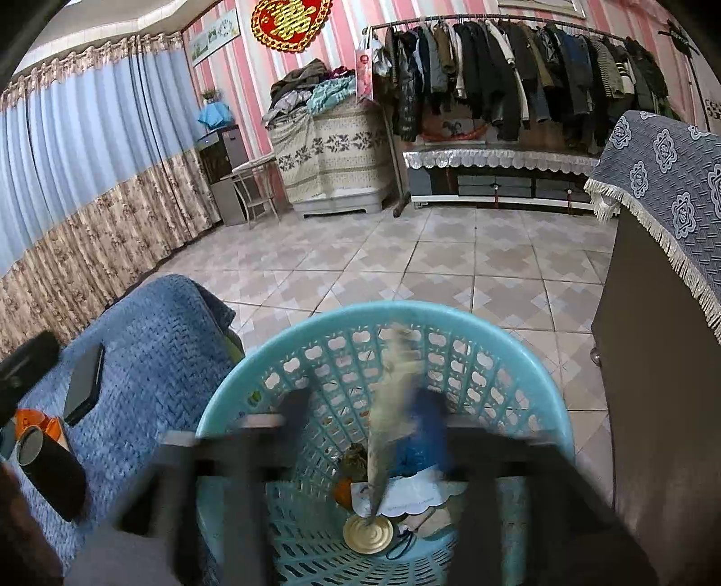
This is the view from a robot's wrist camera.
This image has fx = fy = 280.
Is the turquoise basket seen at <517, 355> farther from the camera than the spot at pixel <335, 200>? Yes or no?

No.

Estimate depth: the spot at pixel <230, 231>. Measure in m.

2.46 meters.

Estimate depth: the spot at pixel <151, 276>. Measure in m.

2.11 meters.

